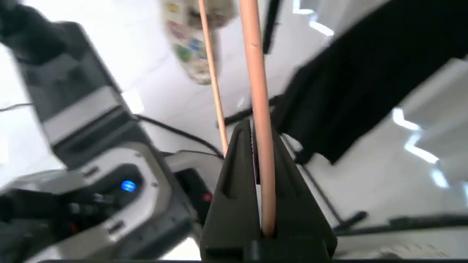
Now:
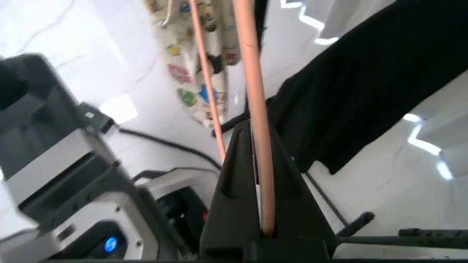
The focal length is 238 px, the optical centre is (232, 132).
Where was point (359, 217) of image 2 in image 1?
[353, 215]
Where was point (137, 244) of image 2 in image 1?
[154, 185]
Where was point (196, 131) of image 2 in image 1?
[201, 121]
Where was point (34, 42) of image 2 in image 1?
hidden
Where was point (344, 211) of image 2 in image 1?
[339, 207]
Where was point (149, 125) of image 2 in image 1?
[158, 112]
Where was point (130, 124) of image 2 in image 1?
[140, 110]
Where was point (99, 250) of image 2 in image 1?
[117, 190]
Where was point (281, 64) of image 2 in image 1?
[288, 65]
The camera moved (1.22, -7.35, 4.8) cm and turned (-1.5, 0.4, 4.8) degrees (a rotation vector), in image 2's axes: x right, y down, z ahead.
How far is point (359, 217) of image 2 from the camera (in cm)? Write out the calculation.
In image 1: (353, 215)
Lens distortion: small
Corrected for the turn = (353, 215) rotated by (1.5, -0.4, -4.8) degrees = (356, 198)
Disparity in y = 198 - 217 = -19 px
Pixels from centre = 198 - 132 = 66 px
Depth = (focal length · move down - pixels from centre · move ahead) / disparity = (238 · (-7.35) - 66 · 4.8) / (-19) = (-1749.3 - 316.8) / (-19) = -2066.1 / (-19) = 108.7 cm
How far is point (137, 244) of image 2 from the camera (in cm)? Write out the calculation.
In image 1: (154, 185)
Lens distortion: small
Corrected for the turn = (154, 185) rotated by (1.5, -0.4, -4.8) degrees = (157, 185)
Disparity in y = 185 - 244 = -59 px
Pixels from centre = 185 - 132 = 53 px
Depth = (focal length · move down - pixels from centre · move ahead) / disparity = (238 · (-7.35) - 53 · 4.8) / (-59) = (-1749.3 - 254.4) / (-59) = -2003.7 / (-59) = 34.0 cm
